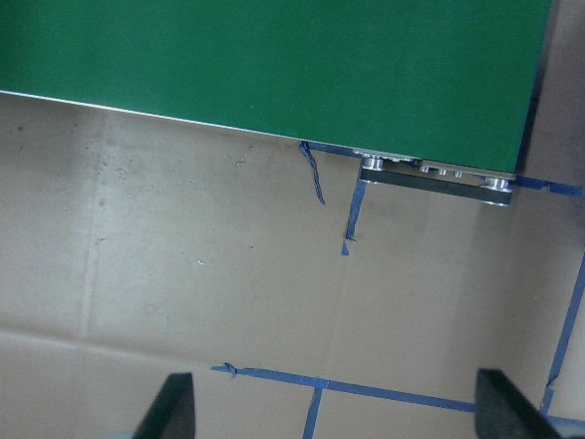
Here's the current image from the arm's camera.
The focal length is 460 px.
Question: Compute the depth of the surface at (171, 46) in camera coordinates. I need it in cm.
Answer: 36.6 cm.

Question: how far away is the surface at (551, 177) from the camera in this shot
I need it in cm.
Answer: 44.7 cm.

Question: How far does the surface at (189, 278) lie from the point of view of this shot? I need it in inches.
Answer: 18.4 in.

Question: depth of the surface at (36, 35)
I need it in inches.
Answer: 14.4 in.

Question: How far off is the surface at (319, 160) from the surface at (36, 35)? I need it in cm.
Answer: 25.8 cm.

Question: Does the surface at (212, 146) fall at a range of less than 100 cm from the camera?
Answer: Yes.

